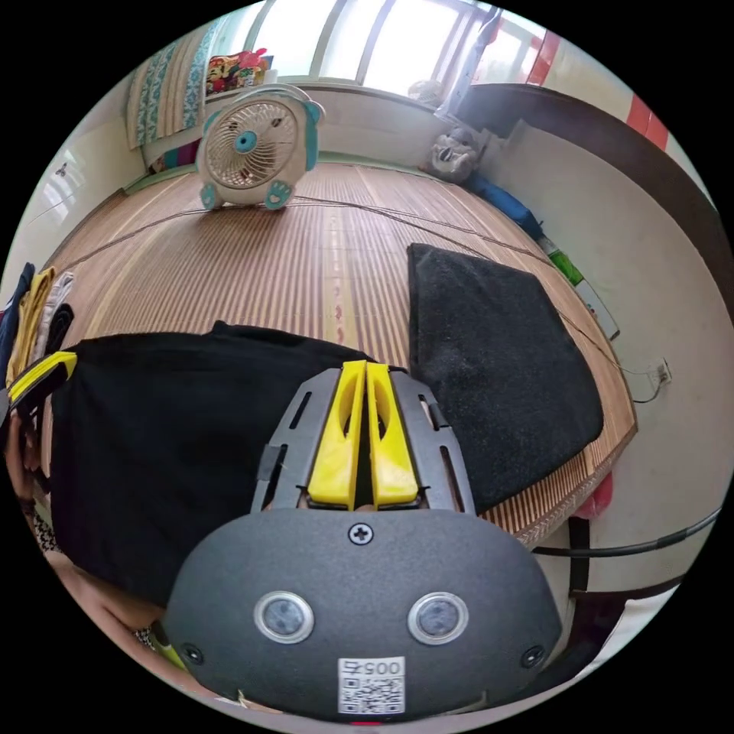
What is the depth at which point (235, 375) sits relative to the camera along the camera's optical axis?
0.199 m

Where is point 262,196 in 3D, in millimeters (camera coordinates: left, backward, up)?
(244, -357, 398)

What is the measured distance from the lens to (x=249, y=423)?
0.603 feet

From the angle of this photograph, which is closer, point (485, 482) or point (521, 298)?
point (485, 482)

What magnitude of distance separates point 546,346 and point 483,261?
7.29 inches

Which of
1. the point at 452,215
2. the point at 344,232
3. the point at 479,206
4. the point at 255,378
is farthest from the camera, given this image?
the point at 479,206

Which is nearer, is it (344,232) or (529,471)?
(529,471)

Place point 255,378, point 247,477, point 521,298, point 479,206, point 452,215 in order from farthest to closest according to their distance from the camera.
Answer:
1. point 479,206
2. point 452,215
3. point 521,298
4. point 255,378
5. point 247,477

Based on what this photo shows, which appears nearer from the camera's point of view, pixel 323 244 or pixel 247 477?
pixel 247 477

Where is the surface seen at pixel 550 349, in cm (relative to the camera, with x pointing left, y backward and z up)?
(-29.9, -27.9, 3.5)

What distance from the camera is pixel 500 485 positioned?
6.59 inches

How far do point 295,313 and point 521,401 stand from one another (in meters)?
0.307

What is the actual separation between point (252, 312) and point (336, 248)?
0.651 ft

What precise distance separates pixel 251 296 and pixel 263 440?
20.1 cm

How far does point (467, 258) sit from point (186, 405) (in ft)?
1.470

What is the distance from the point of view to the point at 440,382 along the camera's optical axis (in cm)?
20.3

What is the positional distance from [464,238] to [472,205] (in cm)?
53.8

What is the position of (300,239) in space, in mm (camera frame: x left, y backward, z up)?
(128, -345, 245)

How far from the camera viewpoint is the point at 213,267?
0.277 m

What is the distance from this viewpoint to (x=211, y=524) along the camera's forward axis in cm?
13.3

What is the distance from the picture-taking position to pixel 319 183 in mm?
536

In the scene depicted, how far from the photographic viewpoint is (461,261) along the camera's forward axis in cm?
30.3

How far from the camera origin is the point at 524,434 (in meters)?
0.197
